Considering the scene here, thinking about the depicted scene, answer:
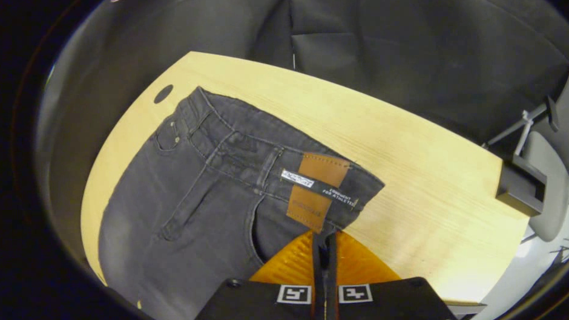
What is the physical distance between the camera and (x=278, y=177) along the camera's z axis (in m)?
0.160

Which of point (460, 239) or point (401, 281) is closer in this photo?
point (401, 281)

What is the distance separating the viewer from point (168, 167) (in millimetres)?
207

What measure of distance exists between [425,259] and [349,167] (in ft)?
0.354

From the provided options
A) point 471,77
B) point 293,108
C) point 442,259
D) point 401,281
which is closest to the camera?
point 401,281

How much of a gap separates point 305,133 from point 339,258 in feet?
0.414

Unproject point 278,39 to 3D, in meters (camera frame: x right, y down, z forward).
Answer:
(-0.051, -0.520, 0.616)

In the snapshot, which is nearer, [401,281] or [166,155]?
[401,281]

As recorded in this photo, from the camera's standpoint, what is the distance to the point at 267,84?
239 mm

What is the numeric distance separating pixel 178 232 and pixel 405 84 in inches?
34.75

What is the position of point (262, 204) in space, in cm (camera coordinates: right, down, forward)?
(-1.9, 4.1, 15.5)

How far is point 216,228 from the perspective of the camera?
15.3 cm

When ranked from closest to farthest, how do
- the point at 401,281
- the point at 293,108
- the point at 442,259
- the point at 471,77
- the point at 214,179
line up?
the point at 401,281 < the point at 442,259 < the point at 214,179 < the point at 293,108 < the point at 471,77

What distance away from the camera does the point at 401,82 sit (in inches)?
25.09

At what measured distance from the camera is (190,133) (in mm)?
221

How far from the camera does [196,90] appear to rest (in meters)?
0.270

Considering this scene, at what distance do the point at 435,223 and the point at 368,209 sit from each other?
6.0cm

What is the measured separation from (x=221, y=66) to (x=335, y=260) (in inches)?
14.42

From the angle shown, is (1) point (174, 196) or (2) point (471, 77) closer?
(1) point (174, 196)

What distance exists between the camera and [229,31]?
18.56 inches

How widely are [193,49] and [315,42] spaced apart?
18.46 inches

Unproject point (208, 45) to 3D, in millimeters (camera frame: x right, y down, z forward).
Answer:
(-260, -391, 470)

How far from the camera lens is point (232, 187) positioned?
0.171 meters
